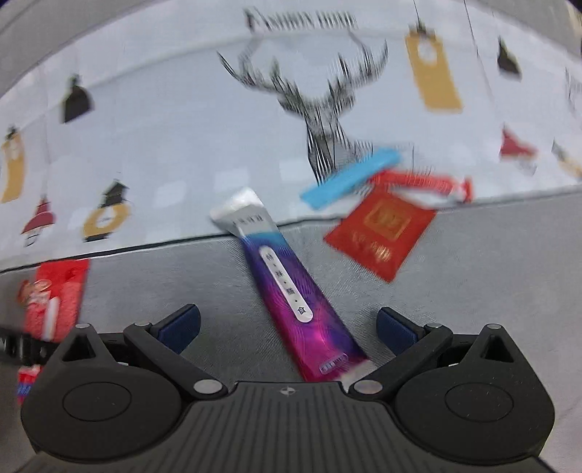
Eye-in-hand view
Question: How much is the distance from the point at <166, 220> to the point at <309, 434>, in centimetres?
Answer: roughly 21.2 cm

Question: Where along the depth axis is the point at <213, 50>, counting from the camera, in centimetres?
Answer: roughly 23.3 cm

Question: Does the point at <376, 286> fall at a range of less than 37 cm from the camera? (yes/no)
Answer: yes

